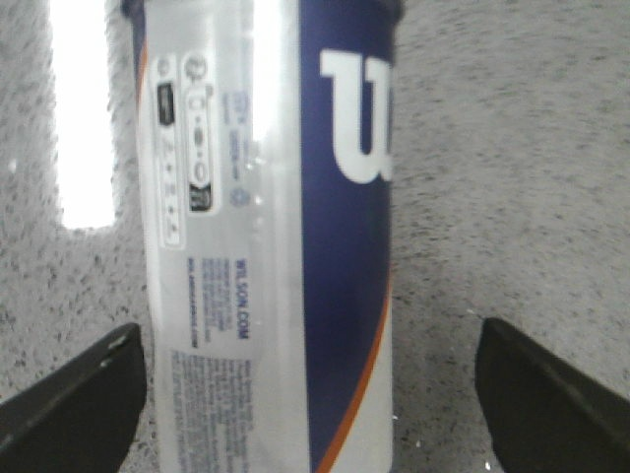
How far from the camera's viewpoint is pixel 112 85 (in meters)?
0.169

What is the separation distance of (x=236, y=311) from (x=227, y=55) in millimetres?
44

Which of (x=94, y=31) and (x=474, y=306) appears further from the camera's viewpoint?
(x=474, y=306)

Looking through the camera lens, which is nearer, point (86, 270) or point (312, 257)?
point (312, 257)

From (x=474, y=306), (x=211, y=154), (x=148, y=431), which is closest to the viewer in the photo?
(x=211, y=154)

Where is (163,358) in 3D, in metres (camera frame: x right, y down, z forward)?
(-0.028, 0.026, 0.094)

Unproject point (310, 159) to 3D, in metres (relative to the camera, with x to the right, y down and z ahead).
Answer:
(0.000, -0.012, 0.085)

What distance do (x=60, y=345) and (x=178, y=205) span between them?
4.73 inches

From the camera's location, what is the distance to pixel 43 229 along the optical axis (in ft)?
0.558

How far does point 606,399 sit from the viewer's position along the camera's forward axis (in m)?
0.079

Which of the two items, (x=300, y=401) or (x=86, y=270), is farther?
(x=86, y=270)

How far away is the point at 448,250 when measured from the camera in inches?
8.07

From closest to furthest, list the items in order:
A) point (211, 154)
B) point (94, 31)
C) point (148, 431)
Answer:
point (211, 154)
point (94, 31)
point (148, 431)

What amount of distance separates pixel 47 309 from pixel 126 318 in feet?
0.087

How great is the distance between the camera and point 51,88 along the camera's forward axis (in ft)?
0.542

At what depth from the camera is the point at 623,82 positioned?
0.214 m

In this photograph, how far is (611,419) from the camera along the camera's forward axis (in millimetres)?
73

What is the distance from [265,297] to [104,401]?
0.037m

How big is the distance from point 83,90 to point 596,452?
0.568ft

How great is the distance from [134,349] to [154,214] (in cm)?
3.2

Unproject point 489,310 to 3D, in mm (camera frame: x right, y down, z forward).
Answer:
(78, 37, 213)

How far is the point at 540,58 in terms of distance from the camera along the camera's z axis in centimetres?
20.4

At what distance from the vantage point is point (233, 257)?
8.6cm
